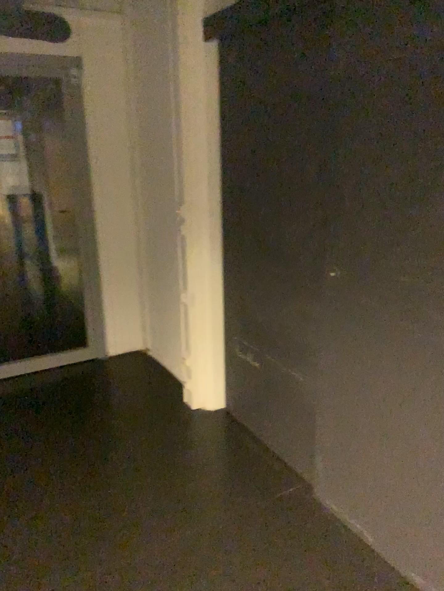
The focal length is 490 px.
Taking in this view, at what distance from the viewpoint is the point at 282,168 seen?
2.10m

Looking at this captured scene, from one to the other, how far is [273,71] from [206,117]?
540mm

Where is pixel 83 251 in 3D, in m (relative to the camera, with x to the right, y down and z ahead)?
(-0.99, -0.27, 3.55)

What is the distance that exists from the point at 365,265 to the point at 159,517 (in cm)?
136

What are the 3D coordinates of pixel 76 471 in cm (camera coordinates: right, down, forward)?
(-71, 89, 241)

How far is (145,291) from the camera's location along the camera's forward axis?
3.61 m

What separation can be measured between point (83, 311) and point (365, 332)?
2446 mm

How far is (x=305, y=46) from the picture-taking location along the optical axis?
6.07 ft

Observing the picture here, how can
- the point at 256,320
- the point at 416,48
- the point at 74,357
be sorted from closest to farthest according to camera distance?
the point at 416,48
the point at 256,320
the point at 74,357

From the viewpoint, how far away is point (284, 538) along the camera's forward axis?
6.51 feet

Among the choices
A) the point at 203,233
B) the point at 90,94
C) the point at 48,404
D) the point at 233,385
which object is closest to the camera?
the point at 203,233

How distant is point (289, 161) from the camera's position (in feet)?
6.72

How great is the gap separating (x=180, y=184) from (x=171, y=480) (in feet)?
4.95

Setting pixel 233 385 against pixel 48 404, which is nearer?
pixel 233 385

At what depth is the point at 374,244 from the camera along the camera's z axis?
65.2 inches

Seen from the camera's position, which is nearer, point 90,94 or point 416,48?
point 416,48

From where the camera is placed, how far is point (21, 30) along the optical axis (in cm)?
295

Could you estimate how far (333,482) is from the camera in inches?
80.7

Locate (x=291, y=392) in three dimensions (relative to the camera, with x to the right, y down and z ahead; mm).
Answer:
(325, 479, 2289)

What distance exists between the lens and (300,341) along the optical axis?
2.16m

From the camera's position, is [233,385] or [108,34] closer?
[233,385]

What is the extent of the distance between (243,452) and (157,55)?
226cm

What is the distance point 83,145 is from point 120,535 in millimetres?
2424
